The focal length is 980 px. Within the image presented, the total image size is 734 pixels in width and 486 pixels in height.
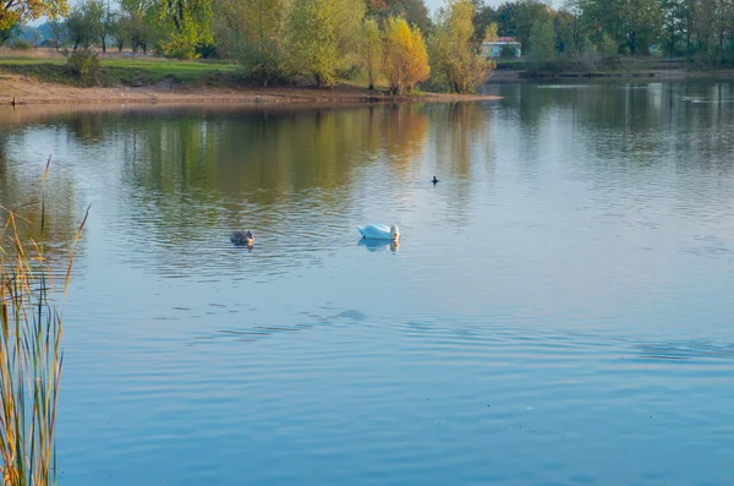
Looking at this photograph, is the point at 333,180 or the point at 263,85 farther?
the point at 263,85

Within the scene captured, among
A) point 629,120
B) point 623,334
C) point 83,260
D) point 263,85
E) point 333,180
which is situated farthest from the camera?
point 263,85

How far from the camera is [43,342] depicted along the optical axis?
14.0m

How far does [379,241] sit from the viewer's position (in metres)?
21.3

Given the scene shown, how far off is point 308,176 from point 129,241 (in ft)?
37.9

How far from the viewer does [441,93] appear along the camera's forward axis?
7906 cm

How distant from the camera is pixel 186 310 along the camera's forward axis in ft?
52.6

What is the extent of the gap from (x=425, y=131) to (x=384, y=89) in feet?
90.3

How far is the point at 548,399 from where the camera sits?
12.1m

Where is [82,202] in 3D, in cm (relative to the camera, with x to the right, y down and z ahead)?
(-779, -111, 2689)

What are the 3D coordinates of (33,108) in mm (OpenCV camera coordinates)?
(-20318, -8202, 59844)

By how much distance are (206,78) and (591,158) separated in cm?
4190

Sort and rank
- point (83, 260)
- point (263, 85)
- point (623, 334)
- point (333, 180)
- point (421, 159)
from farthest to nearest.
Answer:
point (263, 85), point (421, 159), point (333, 180), point (83, 260), point (623, 334)

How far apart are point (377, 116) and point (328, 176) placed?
89.3 ft

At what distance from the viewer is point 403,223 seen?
2398cm

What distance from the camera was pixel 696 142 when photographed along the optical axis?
138 feet

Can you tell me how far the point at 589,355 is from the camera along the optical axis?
45.0ft

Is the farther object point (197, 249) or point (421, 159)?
point (421, 159)

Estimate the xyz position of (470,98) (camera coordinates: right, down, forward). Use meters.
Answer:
(8.15, -11.38, 77.38)

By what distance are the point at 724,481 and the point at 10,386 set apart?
7139mm

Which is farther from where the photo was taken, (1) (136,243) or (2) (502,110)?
(2) (502,110)

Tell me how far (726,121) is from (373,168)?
26263 mm

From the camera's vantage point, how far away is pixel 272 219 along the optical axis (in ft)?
79.6
